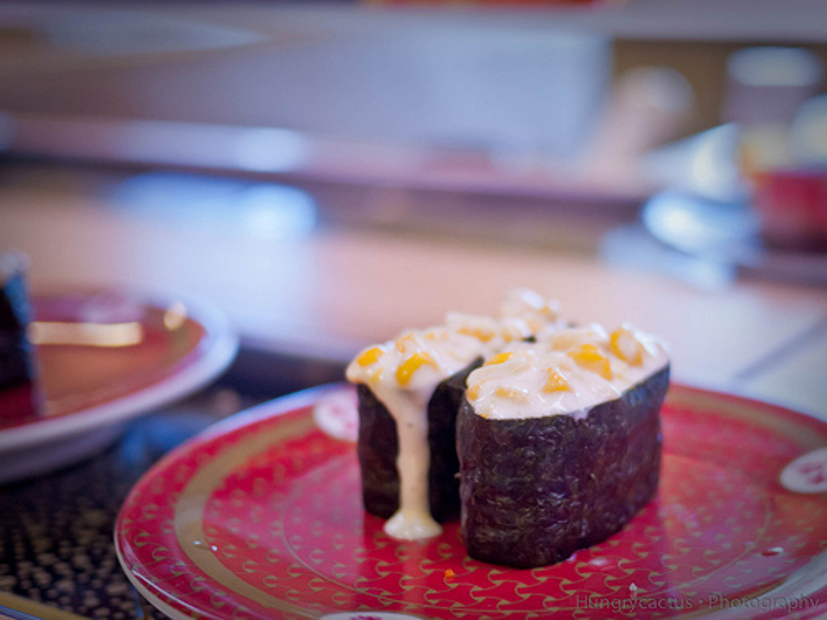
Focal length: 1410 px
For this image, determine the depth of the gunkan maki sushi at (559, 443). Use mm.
257 mm.
